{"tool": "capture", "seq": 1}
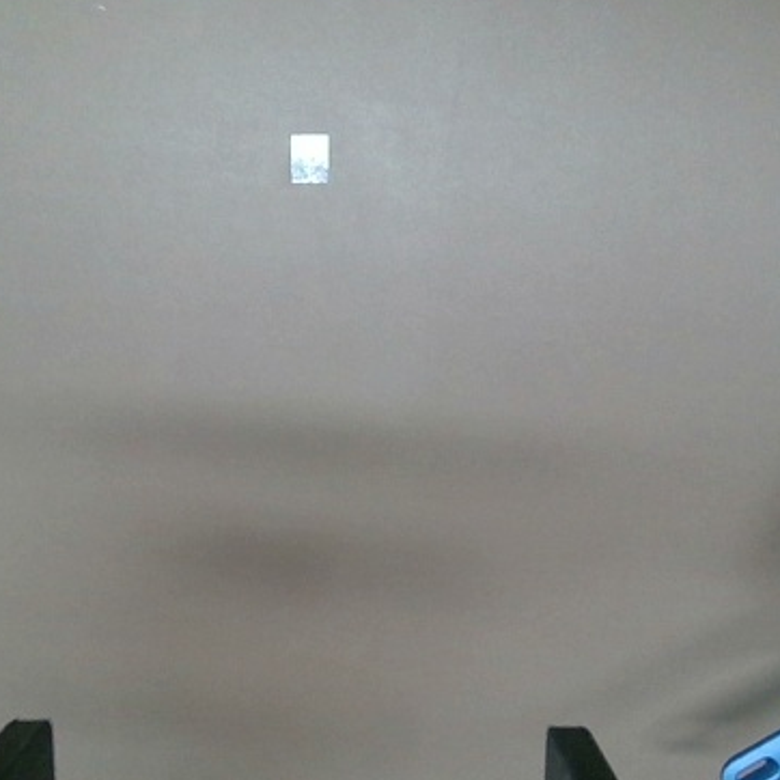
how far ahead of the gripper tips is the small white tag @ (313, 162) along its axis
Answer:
Counting only the direction the gripper points, the small white tag @ (313, 162) is ahead of the jaw tips by 40 cm.
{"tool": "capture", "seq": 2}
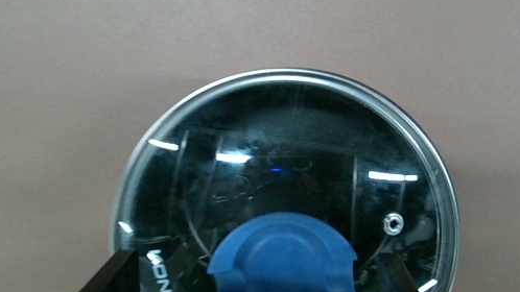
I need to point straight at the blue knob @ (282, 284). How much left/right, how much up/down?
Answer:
The planar move that aligns the end effector with the blue knob @ (282, 284) is 1 cm right and 0 cm down.
